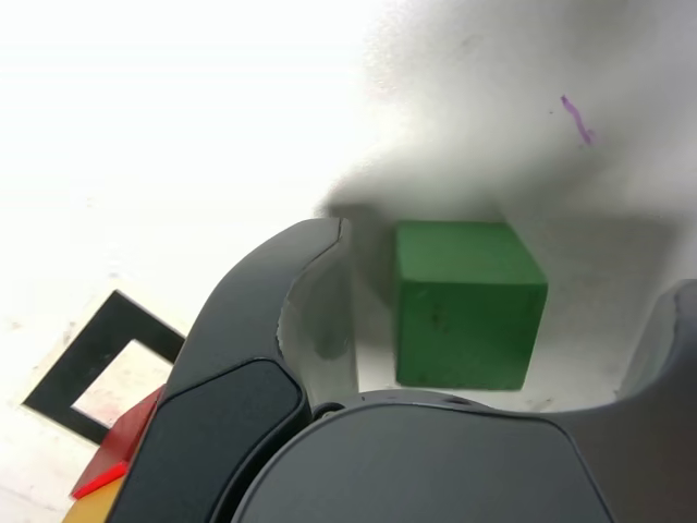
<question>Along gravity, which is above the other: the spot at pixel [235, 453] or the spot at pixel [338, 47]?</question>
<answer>The spot at pixel [235, 453]</answer>
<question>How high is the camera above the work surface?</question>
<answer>139 millimeters</answer>
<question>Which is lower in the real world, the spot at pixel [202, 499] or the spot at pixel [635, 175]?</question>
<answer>The spot at pixel [635, 175]</answer>
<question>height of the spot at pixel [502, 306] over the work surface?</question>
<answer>40 millimeters</answer>
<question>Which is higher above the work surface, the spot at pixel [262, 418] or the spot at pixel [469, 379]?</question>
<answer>The spot at pixel [262, 418]</answer>
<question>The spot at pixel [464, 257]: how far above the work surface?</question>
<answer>26 millimeters</answer>
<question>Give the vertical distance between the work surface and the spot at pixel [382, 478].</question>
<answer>106 millimeters</answer>
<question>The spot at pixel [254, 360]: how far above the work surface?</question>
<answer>84 millimeters</answer>
